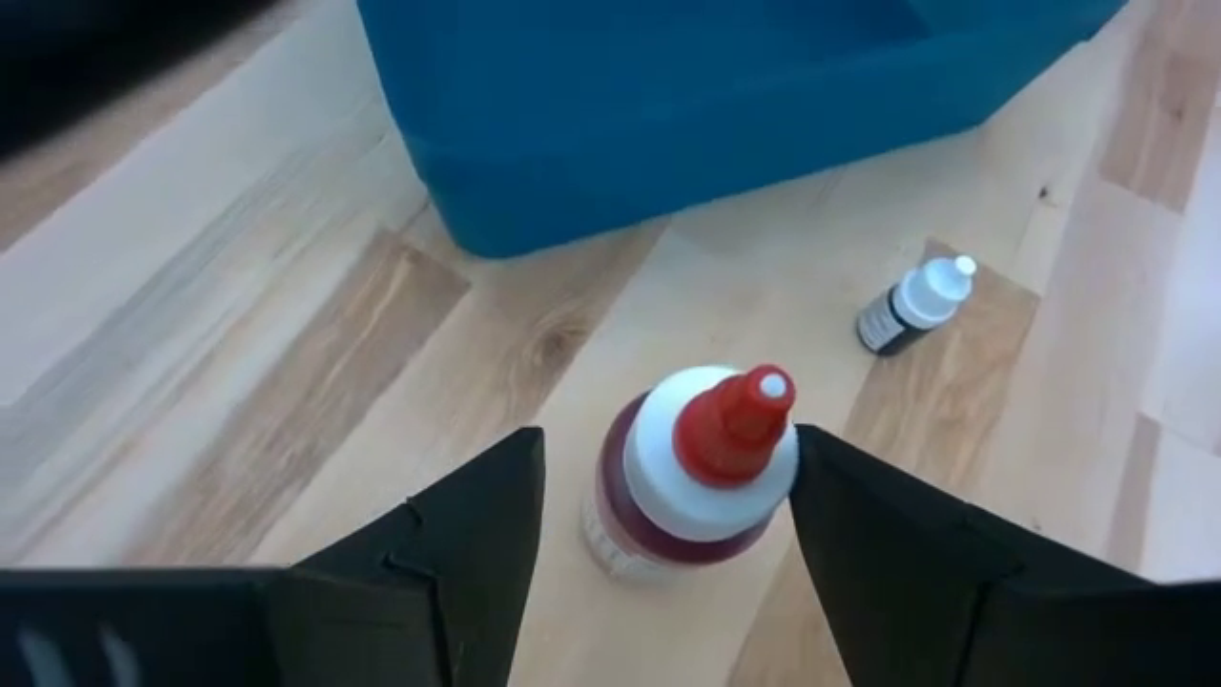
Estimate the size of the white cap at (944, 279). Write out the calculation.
Physical size ≈ 2.6 cm
Edge pixels: (905, 319), (968, 256)
Size in pixels = √((968 − 905)² + (319 − 256)²) = 89 px
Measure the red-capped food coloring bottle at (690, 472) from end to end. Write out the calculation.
Physical size ≈ 3.6 cm
Edge pixels: (596, 475), (796, 469)
Size in pixels = √((796 − 596)² + (475 − 469)²) = 200 px
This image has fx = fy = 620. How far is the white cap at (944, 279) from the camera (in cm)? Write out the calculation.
Depth = focal length × physical size / size in pixels = 620 × 2.6 / 89 = 18.1 cm
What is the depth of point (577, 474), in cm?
19.1
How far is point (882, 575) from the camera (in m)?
0.074
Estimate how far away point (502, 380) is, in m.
0.200
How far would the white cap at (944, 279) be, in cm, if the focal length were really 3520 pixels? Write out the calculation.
Depth = focal length × physical size / size in pixels = 3520 × 2.6 / 89 = 102.8 cm
